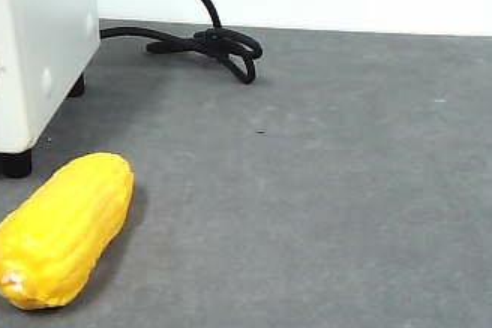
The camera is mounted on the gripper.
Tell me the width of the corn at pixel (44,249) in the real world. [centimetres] Close to 4.5 centimetres.
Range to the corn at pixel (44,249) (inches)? That's 11.9 inches.
